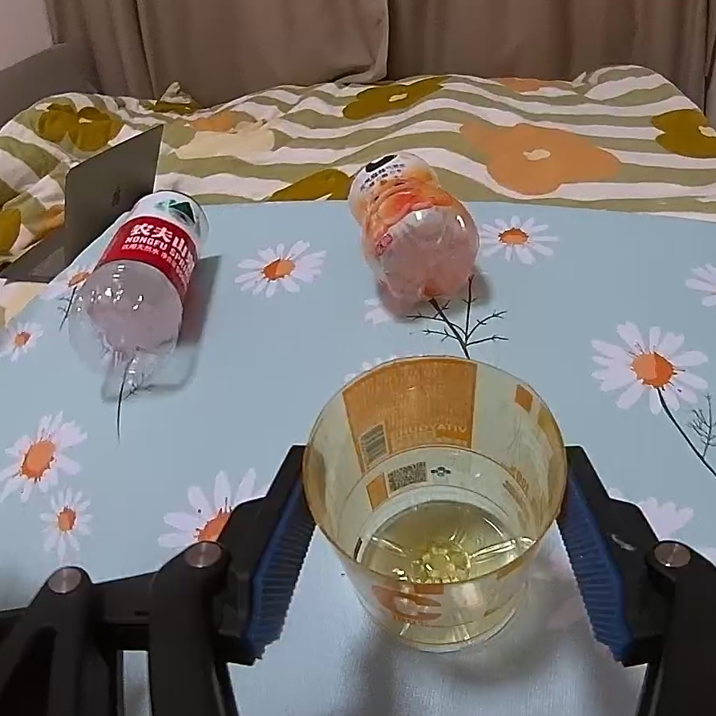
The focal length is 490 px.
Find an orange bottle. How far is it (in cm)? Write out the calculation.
Position in the image: (416, 236)
Edges: (362, 247), (466, 211)
Apparent size = √((466 − 362)² + (247 − 211)²) = 110 px
Actual size ≈ 5.6 cm
Depth = focal length × actual size / apparent size = 490 × 5.6 / 110 = 24.9 cm
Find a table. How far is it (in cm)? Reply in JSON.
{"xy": [591, 269], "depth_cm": 28.7}
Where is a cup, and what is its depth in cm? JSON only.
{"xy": [434, 501], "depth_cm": 14.4}
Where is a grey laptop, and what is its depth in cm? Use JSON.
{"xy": [111, 196], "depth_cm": 71.7}
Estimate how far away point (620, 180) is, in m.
0.761
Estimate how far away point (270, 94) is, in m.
1.244
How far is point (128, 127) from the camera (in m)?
0.950
